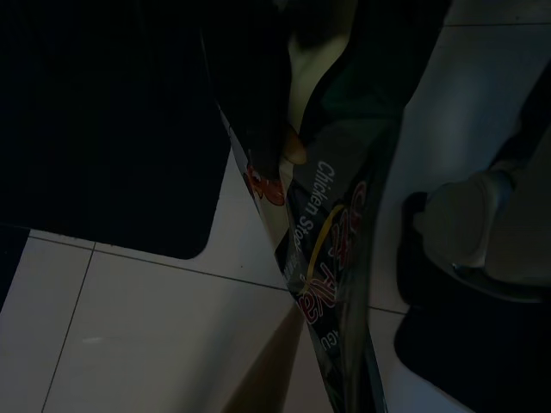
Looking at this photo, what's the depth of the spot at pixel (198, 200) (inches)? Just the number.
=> 25.6
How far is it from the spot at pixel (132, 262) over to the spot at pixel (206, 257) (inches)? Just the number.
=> 5.4
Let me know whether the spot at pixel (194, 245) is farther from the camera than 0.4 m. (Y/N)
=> Y
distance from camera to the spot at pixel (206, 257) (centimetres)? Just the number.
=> 63.5
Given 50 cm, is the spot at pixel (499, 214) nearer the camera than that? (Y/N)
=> Y
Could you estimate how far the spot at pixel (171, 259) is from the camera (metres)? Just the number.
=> 0.637
